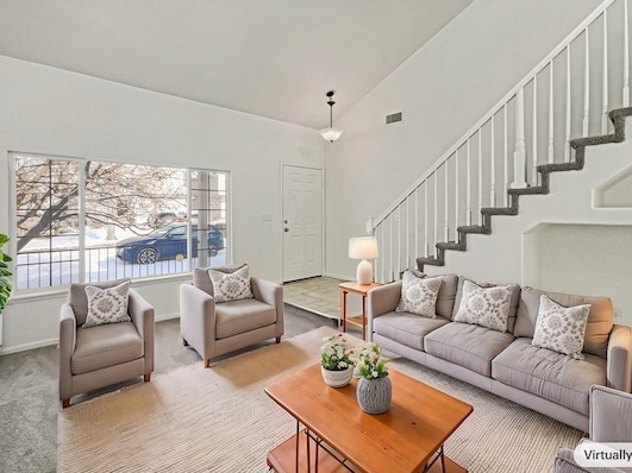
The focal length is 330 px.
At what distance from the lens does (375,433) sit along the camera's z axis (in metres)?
1.51

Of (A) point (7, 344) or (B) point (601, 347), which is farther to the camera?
(A) point (7, 344)

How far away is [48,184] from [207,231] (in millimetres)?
1885

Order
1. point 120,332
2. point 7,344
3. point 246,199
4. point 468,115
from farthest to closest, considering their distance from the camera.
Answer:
1. point 246,199
2. point 468,115
3. point 7,344
4. point 120,332

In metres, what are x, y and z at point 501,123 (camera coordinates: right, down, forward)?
(2.15, -1.30, 3.84)

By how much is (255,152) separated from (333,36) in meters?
2.04

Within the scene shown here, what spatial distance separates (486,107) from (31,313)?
5.80m

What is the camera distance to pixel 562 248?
3180mm

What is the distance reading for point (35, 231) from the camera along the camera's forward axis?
12.4 ft

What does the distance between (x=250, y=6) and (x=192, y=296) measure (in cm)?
301

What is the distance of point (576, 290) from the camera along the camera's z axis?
3.11m

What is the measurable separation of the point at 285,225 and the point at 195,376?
130 inches

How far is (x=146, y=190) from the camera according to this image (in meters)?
4.57

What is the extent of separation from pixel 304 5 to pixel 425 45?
6.73 feet

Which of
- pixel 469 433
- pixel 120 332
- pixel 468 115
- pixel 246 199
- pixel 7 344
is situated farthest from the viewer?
pixel 246 199

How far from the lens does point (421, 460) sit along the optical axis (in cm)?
133

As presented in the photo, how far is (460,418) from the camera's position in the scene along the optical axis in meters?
1.60

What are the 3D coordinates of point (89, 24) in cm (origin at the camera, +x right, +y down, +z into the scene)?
(-214, -201, 336)

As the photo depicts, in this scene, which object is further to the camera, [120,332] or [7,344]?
[7,344]

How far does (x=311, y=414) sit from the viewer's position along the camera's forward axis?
1.65 metres

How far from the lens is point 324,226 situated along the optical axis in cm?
652

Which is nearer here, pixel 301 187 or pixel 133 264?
pixel 133 264

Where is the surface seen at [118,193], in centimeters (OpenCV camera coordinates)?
(-248, -53, 435)
